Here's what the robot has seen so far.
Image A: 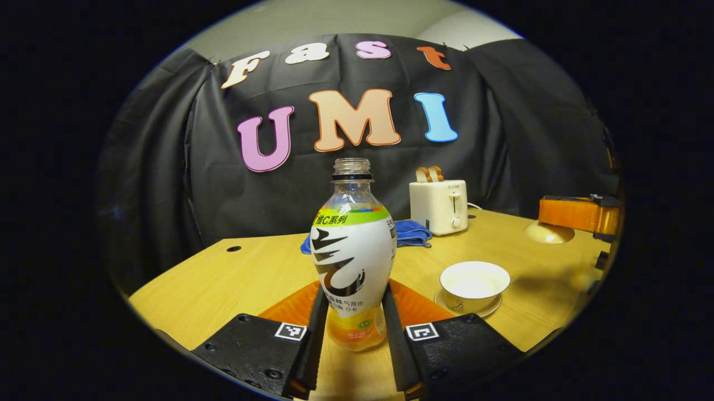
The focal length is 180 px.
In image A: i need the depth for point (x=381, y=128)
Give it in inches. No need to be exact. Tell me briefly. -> Looks like 26in.
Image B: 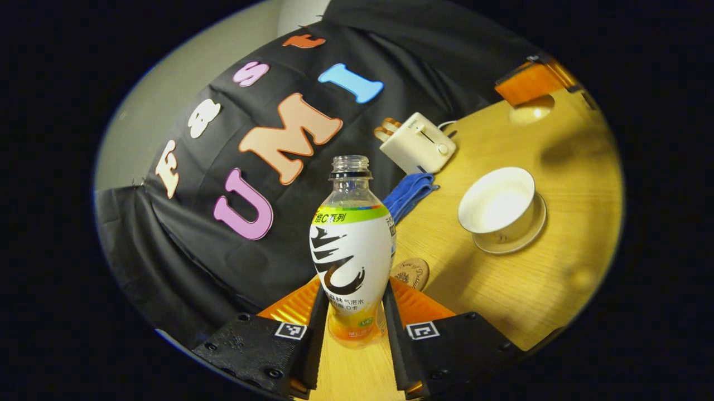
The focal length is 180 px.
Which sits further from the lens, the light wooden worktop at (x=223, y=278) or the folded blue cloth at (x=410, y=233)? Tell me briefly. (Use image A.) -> The folded blue cloth, it's more distant.
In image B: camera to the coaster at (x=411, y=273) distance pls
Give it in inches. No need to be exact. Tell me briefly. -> I'd estimate 8in.
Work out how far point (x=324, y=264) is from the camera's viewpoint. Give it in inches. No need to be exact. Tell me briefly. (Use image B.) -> 4in, roughly.
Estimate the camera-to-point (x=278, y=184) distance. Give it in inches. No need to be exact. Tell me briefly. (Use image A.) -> Approximately 26in.
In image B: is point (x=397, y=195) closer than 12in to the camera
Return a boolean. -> false
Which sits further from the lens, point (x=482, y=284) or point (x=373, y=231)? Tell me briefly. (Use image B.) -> My answer is point (x=482, y=284).
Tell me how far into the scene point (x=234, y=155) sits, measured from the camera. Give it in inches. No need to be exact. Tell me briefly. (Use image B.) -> Looks like 25in.
